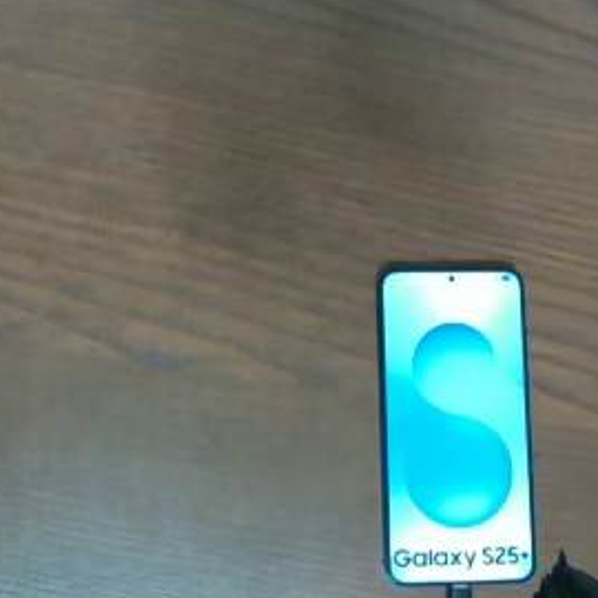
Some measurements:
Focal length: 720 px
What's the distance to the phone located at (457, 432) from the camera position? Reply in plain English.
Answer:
Along the camera's viewing axis, the phone located at (457, 432) is 360 mm out.
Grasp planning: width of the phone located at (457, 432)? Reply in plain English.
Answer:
To grasp the phone located at (457, 432), the gripper must open about 75 mm.
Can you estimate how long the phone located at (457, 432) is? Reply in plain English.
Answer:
Along its longest axis, the phone located at (457, 432) measures 159 mm.
